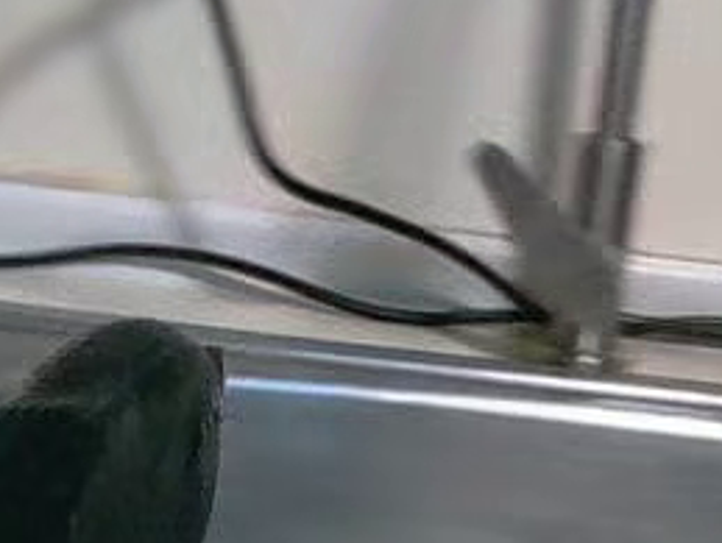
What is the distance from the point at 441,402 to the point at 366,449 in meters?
0.032

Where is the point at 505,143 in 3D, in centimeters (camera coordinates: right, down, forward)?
(6.4, -5.6, 48.5)

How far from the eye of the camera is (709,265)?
19.00 inches

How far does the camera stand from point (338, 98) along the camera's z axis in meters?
0.487

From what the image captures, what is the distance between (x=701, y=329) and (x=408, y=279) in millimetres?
129

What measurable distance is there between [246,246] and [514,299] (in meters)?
0.118

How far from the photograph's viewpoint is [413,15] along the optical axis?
476 mm

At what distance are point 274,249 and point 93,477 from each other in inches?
16.56

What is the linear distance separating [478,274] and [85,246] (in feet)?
0.554

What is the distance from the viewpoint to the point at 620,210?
0.418 m

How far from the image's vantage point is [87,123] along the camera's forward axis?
50.0 centimetres

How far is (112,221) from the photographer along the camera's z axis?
500 mm

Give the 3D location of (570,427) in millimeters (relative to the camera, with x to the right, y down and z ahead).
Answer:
(76, 57, 400)

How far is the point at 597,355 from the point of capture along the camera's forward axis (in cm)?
42.5

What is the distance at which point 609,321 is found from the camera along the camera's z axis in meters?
0.404

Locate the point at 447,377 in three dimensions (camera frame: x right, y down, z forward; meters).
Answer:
(0.032, 0.039, 0.411)

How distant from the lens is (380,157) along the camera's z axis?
49.1 centimetres
